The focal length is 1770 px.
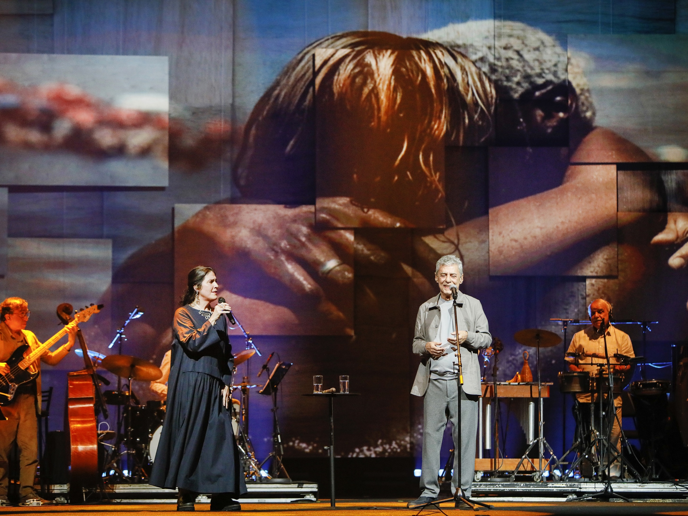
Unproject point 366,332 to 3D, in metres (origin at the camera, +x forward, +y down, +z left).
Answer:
(17.07, 0.72, -0.22)

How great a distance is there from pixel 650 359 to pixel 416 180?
2.84 m

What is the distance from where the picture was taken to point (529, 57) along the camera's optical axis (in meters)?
17.5

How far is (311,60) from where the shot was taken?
17.4 m

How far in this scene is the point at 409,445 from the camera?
16.8 metres

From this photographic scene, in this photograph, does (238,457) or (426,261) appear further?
(426,261)

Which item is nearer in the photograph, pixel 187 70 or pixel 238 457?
pixel 238 457

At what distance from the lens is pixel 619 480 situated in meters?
13.7

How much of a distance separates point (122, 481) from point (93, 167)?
3.66 m

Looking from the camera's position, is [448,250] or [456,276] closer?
[456,276]

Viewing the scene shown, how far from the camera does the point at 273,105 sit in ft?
56.7

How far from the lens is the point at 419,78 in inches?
685

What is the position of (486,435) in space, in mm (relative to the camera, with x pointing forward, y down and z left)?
(15598, 1558, -1253)

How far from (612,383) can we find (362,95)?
16.8 ft

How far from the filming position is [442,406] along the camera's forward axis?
10568 mm

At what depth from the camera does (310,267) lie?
17107 mm

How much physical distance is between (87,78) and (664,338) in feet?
20.1

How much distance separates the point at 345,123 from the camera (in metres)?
17.3

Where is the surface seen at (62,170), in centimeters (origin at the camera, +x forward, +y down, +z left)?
(1704, -84, 271)

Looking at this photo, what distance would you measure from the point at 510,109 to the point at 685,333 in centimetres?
276

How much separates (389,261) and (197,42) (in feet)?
9.34
